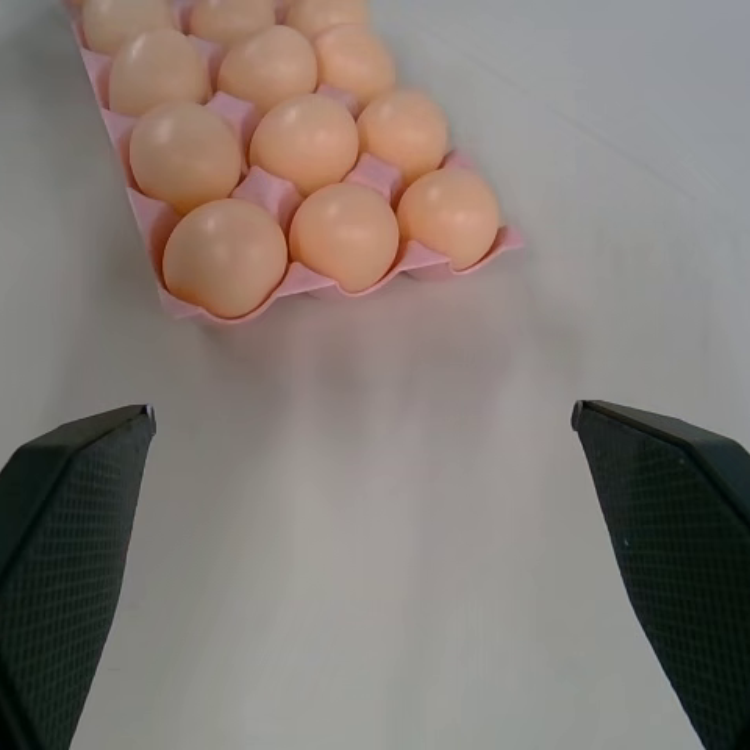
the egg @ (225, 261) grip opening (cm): 4
